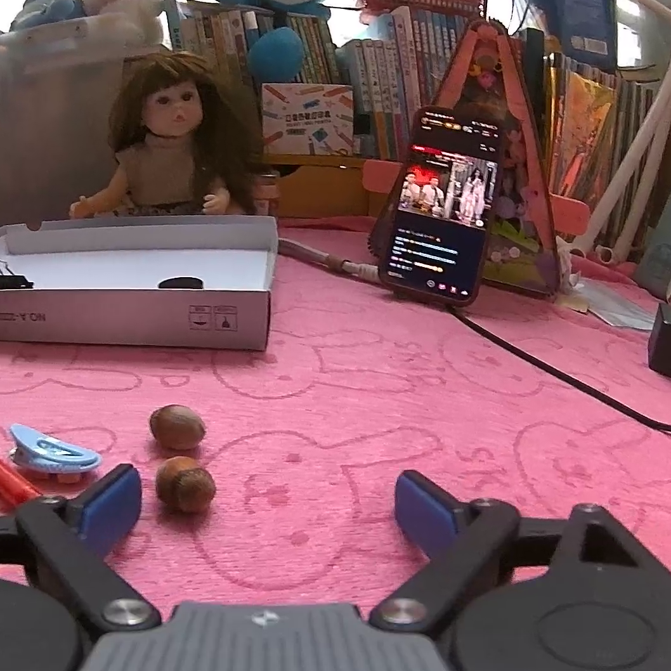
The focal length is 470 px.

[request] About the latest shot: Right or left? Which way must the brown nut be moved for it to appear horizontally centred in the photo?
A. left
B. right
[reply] B. right
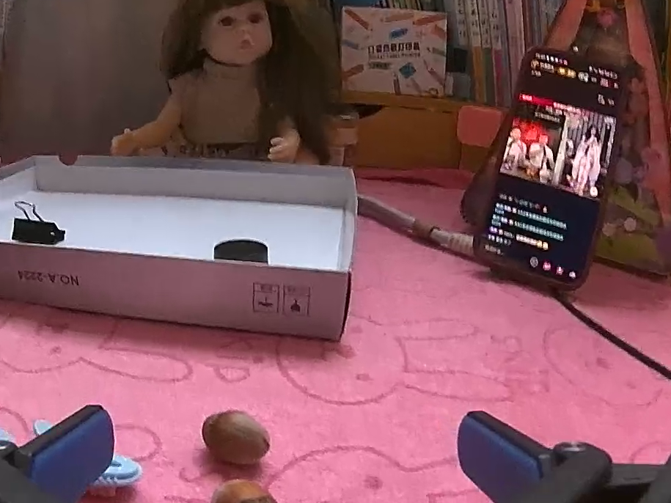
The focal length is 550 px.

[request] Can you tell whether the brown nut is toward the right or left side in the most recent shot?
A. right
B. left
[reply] B. left
